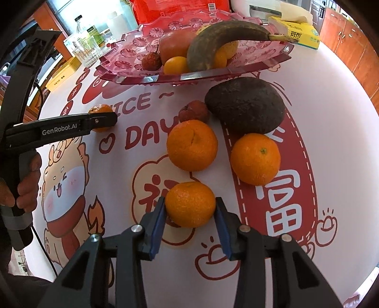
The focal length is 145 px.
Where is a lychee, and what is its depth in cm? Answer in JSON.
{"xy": [194, 111], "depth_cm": 13.1}
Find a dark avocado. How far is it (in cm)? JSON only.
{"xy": [246, 105], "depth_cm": 10.6}
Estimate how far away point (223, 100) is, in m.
0.12
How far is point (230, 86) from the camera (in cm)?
11.2
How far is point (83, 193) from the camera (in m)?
0.16
